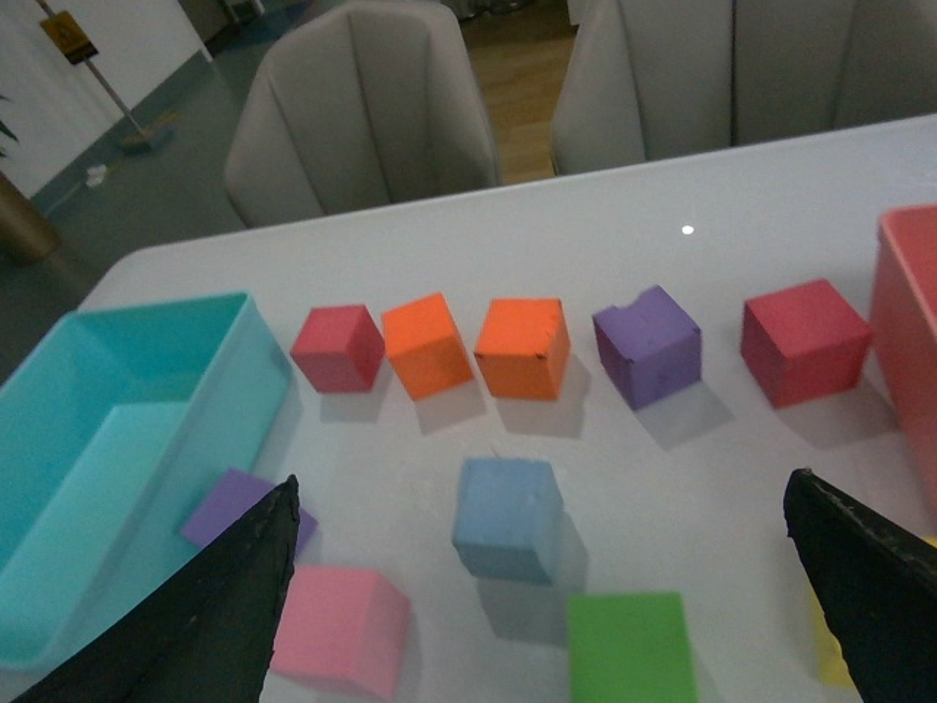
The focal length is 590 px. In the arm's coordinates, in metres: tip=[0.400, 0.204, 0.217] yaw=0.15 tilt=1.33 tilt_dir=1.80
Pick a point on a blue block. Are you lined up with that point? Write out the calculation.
Blue block: pixel (505, 517)
Where the gripper would land, going straight down: below the image
Offset right in the image: about -0.056 m
Offset up in the image: about 0.132 m
Image right, in the arm's axes = (cos(yaw), sin(yaw)) = (cos(0.15), sin(0.15)) = (0.989, 0.149)
Image up, in the arm's axes = (-sin(yaw), cos(yaw)) = (-0.149, 0.989)
Move = offset right * image right + offset up * image up = -0.056 * (0.989, 0.149) + 0.132 * (-0.149, 0.989) = (-0.075, 0.122) m
Goal = tip + move = (0.400, 0.204) + (-0.075, 0.122) = (0.325, 0.326) m
Length of the move = sqrt((-0.075)^2 + 0.122^2) = 0.143 m
Lined up (within 0.02 m)? 0.143 >= 0.02, so no
